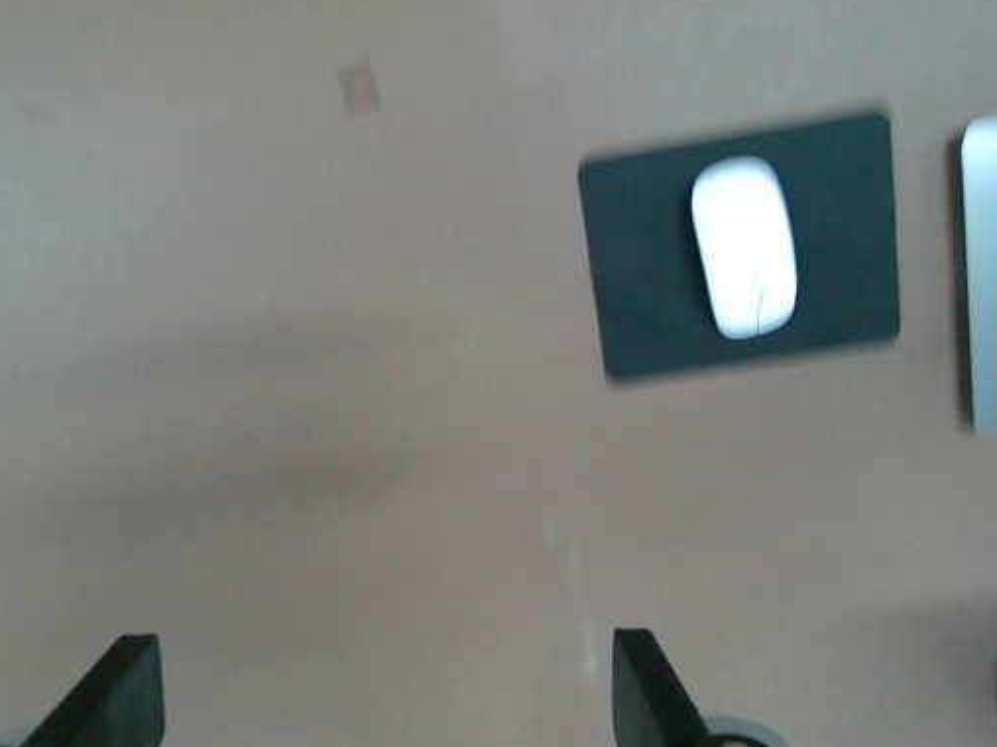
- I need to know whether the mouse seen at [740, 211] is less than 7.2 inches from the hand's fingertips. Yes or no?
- no
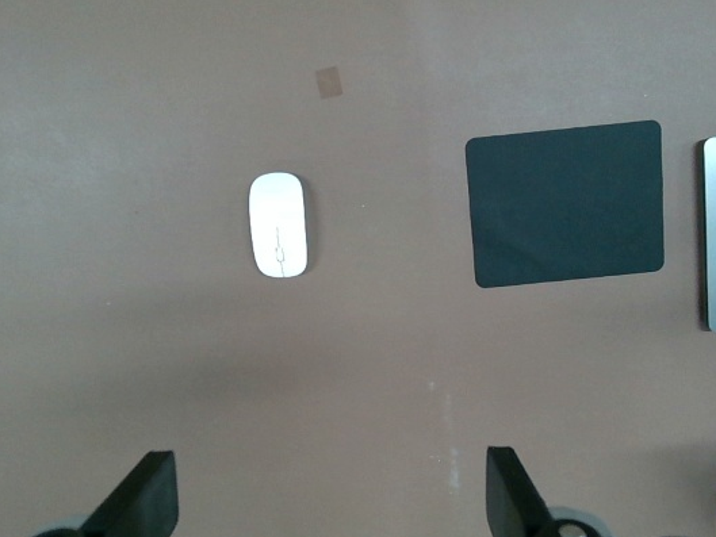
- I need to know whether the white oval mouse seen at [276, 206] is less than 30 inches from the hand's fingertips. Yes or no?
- yes
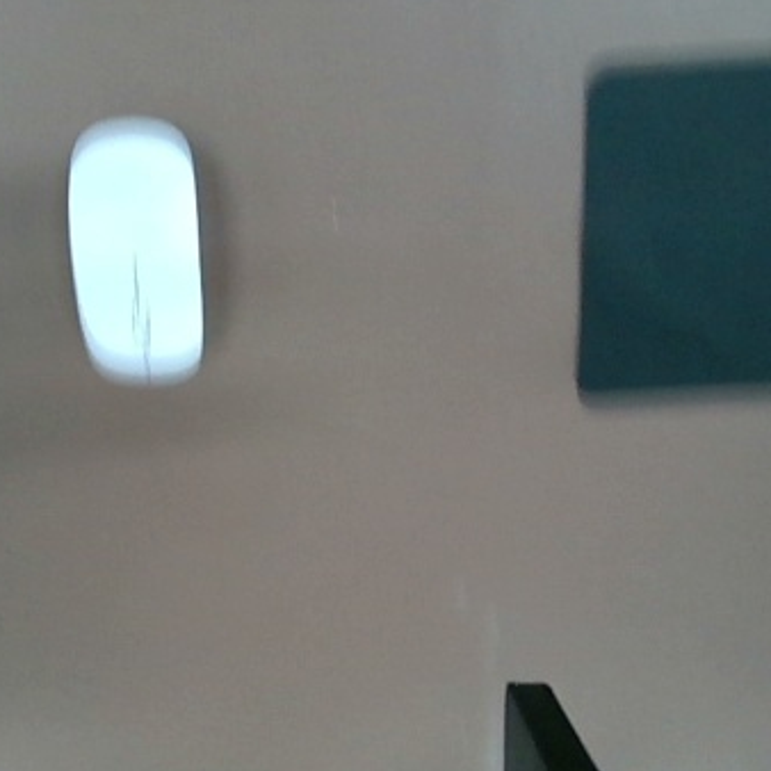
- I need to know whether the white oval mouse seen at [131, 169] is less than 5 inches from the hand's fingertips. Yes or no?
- no
